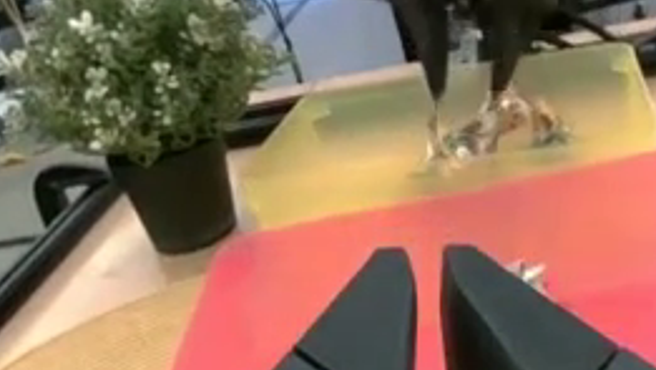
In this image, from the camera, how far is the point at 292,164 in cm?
59.7

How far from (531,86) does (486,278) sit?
549 mm

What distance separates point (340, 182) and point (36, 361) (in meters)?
0.223

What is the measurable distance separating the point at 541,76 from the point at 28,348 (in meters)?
0.414

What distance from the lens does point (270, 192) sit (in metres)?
0.528

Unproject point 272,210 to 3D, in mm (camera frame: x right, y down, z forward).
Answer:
(-36, 15, 531)

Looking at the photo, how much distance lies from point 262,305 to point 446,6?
23.8cm

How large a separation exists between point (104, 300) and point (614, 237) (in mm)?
350

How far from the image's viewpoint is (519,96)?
23.84 inches

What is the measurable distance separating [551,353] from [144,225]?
0.568m

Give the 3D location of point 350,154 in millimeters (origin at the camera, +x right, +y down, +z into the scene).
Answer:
(18, -25, 658)

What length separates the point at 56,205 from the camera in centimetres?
77.9

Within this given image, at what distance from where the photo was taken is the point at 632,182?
1.348 feet

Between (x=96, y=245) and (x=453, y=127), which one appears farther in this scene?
(x=96, y=245)

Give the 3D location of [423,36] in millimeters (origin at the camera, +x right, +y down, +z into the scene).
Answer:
(64, -100, 539)

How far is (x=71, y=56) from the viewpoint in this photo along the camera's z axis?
1.754ft

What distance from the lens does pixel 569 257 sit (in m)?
0.431

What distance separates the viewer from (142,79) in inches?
20.95

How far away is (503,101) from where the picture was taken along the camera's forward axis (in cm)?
58.6
